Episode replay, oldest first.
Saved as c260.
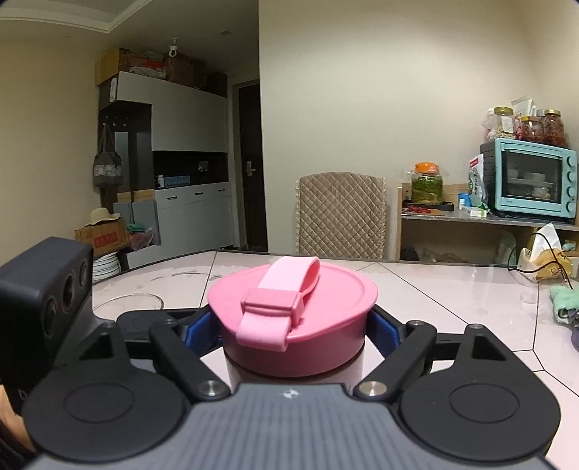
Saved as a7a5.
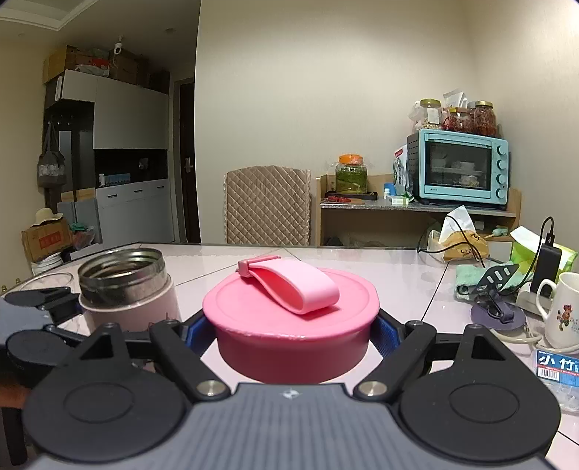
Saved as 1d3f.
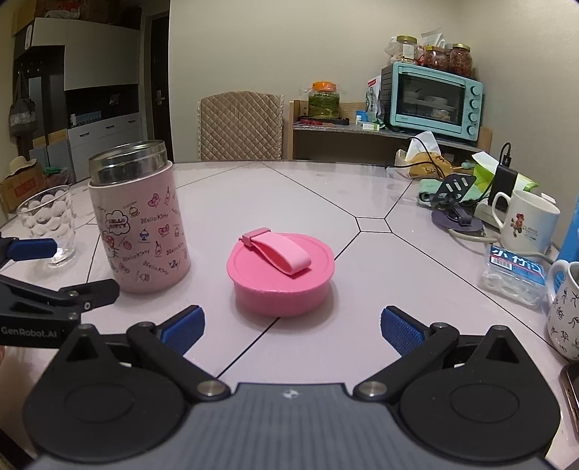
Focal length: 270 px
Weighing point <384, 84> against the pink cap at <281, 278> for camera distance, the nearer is the pink cap at <281, 278>.
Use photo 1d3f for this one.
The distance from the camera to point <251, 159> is 51.5in.
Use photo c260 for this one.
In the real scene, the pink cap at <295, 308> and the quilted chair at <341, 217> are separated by 46.5in, point to point.
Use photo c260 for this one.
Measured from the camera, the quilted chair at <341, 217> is 49.6in away.
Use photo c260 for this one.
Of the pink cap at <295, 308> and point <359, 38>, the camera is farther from point <359, 38>.
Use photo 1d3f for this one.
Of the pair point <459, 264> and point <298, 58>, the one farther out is point <298, 58>.
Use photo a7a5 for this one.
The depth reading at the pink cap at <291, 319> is 4.3in.
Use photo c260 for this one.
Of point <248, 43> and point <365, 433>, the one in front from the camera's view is point <365, 433>.
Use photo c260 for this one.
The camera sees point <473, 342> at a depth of 2.9in.
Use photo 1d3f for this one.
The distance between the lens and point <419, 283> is 10.0in.
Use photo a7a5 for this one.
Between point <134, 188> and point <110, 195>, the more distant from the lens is point <134, 188>.
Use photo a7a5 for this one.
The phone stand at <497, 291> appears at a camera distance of 12.5in.
